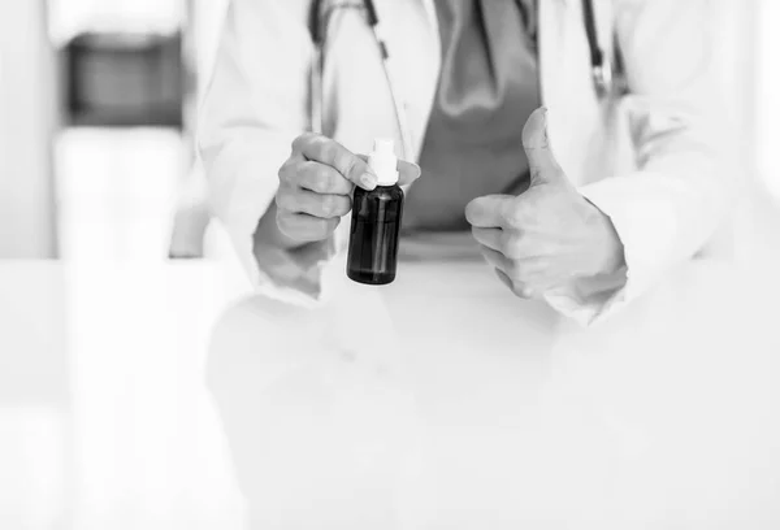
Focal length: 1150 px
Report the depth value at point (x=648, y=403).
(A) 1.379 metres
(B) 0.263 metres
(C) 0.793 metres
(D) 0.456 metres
C
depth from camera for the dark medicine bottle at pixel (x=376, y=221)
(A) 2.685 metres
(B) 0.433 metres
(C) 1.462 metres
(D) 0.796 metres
D
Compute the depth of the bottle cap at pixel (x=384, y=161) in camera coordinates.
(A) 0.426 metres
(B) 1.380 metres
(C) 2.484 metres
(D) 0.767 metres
D
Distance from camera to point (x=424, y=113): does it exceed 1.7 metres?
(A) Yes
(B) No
B
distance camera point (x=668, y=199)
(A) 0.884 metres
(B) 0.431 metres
A
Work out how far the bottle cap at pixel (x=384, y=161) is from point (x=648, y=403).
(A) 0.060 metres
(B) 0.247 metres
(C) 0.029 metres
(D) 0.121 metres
B
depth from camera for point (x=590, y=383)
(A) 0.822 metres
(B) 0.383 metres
A
